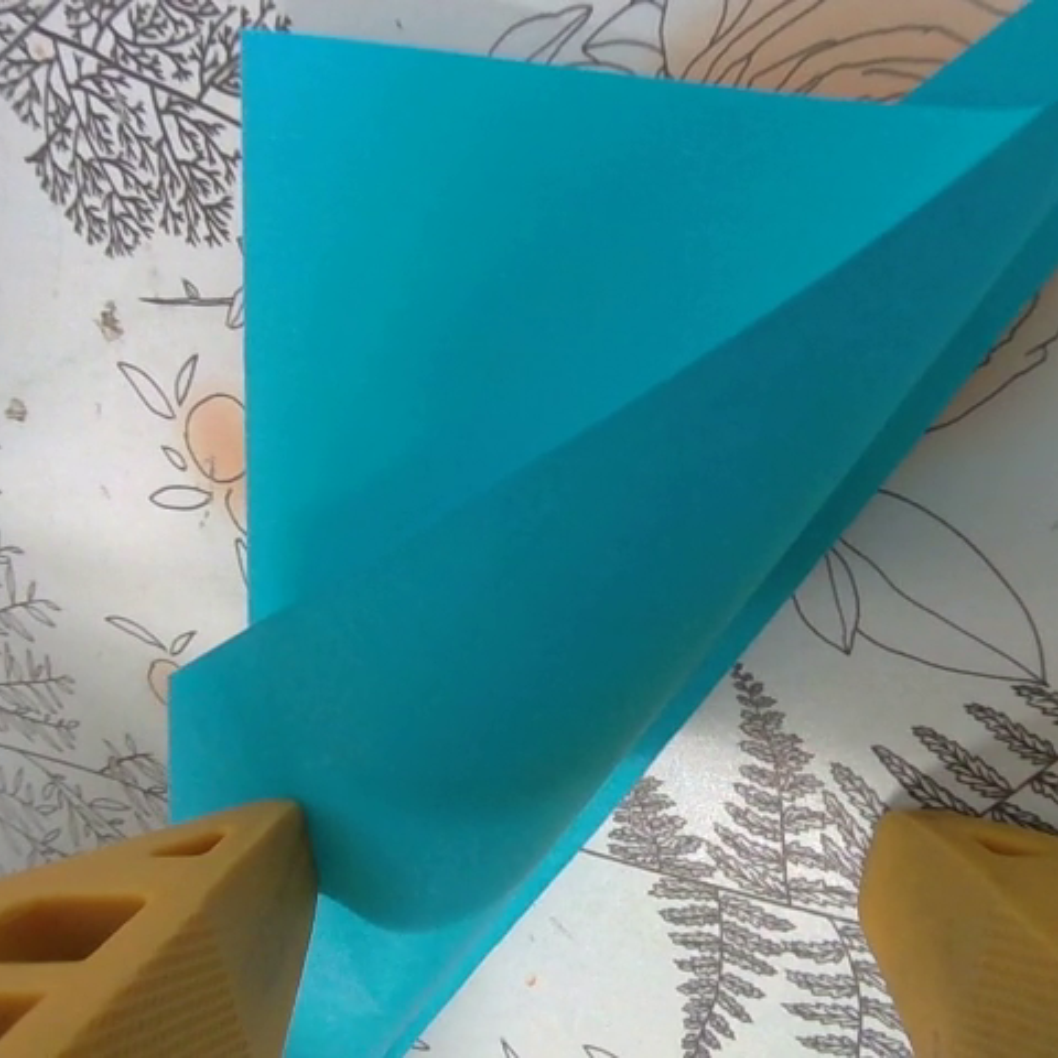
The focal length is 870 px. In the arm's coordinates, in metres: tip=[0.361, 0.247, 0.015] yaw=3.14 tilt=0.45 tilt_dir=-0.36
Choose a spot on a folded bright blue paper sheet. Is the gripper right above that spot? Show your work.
Folded bright blue paper sheet: at (554, 397)
Going straight down, the gripper lands at: (629, 805)
Error right in the image ≈ -0.007 m
Error up in the image ≈ 0.047 m
Image right, in the arm's axes = (cos(yaw), sin(yaw)) = (cos(3.14), sin(3.14)) = (-1.000, 0.002)
Image up, in the arm's axes = (-sin(yaw), cos(yaw)) = (-0.002, -1.000)
Move = error right · image right + error up · image up = -0.007 · (-1.000, 0.002) + 0.047 · (-0.002, -1.000) = (0.007, -0.047) m
Goal = tip + move = (0.361, 0.247) + (0.007, -0.047) = (0.368, 0.200) m
Length of the move = √(0.007² + (-0.047)²) = 0.048 m
Lined up (within 0.02 m)? 0.048 ≥ 0.02, so no
